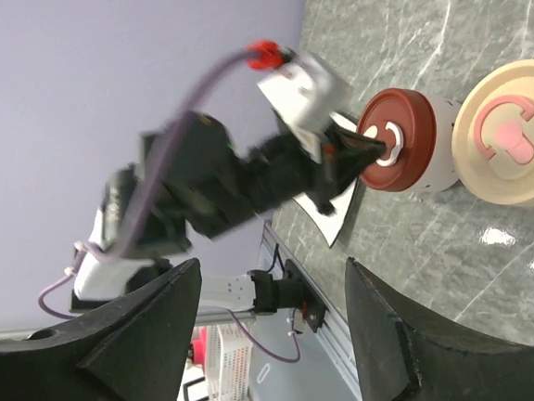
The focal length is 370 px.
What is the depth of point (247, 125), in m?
0.905
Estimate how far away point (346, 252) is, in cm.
64.6
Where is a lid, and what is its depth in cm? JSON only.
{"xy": [513, 136], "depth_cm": 29.2}
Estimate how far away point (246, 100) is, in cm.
88.1
